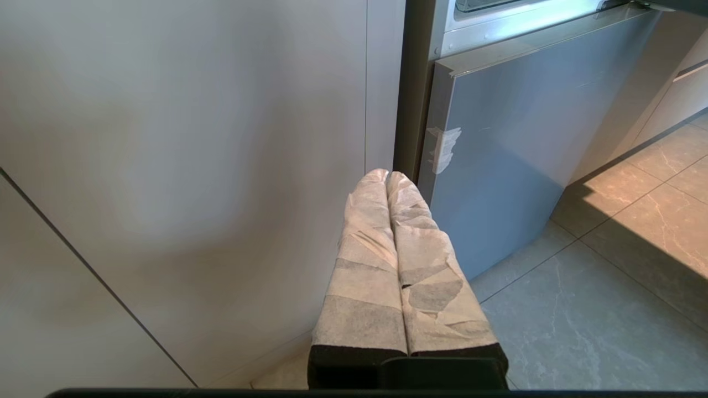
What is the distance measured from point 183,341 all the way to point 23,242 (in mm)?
357

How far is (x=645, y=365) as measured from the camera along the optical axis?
3.259 feet

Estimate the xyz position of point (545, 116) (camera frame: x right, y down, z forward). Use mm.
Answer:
(409, -176, 759)

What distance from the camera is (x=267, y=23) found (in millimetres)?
427

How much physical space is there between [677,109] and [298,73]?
1792 millimetres

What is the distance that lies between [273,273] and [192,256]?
0.603 feet

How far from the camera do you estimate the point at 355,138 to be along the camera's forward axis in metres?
0.625

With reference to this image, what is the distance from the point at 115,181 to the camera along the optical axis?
17.60 inches

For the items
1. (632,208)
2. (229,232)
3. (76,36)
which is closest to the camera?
(76,36)

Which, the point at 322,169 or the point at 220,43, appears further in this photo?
the point at 322,169

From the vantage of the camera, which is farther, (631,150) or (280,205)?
(631,150)

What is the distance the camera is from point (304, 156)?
0.585 m

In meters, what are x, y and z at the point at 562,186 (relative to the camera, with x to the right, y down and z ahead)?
(0.636, -0.041, 1.085)

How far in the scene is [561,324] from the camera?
3.524 ft

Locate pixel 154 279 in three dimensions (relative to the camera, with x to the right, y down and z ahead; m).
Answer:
(-0.306, 0.125, 0.575)

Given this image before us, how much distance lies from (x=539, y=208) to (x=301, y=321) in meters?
0.760

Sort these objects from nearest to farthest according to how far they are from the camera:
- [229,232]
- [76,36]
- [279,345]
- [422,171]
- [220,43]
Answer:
[76,36] < [220,43] < [229,232] < [422,171] < [279,345]

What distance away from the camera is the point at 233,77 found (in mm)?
446

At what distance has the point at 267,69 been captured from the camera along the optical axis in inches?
18.20

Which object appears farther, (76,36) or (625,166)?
(625,166)

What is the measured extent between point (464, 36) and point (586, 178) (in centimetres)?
121.6

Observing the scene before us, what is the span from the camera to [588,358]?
3.298 ft

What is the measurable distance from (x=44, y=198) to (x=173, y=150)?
14.4cm
